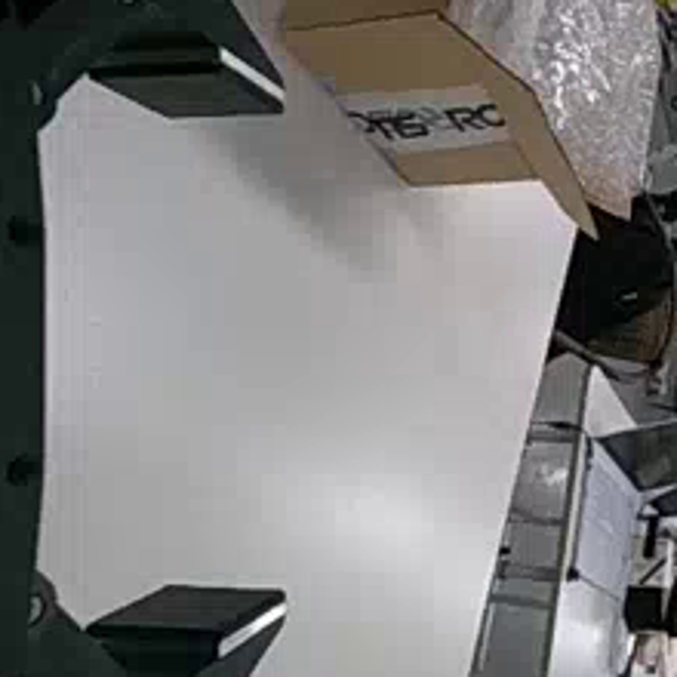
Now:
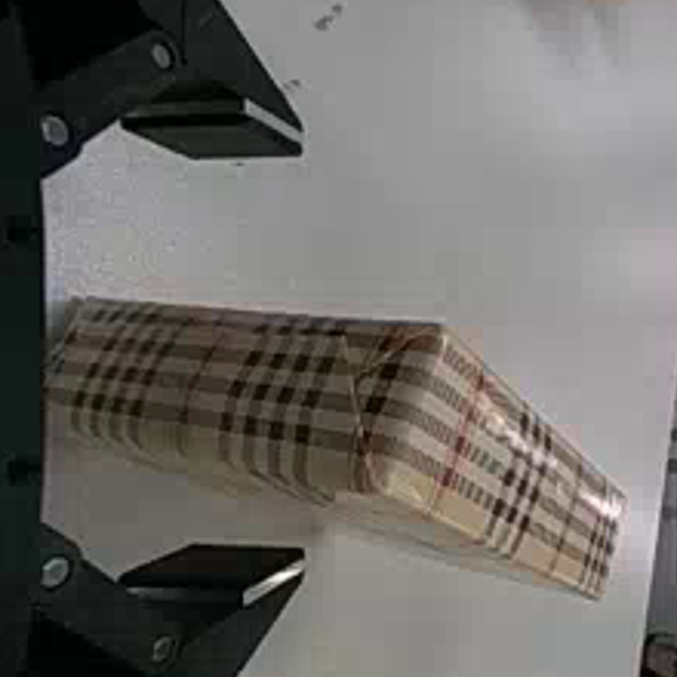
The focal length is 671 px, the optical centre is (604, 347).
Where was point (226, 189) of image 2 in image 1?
out of view
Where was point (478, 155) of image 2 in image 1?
[229, 363]
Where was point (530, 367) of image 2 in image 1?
[291, 551]
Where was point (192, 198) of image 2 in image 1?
out of view
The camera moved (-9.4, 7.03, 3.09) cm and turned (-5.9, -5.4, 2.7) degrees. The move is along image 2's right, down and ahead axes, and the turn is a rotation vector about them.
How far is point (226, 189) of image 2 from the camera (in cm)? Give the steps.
Match in image 1: out of view, so can't triangulate
Estimated depth ≈ 18.8 cm
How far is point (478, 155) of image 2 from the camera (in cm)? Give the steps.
Match in image 1: (229, 363)
Lens distortion: small
Corrected for the turn = (229, 363) rotated by (5.9, 5.4, -2.7) degrees = (307, 310)
Parallax in x = 307 - 478 = -171 px
Pixels from centre = 307 - 604 = -297 px
Depth = (focal length × move right - pixels from centre × move ahead) / parallax = (671 × (-9.4) - (-297) × 3.09) / (-171) = (-6307.4 - (-917.73)) / (-171) = -5389.67 / (-171) = 31.5 cm
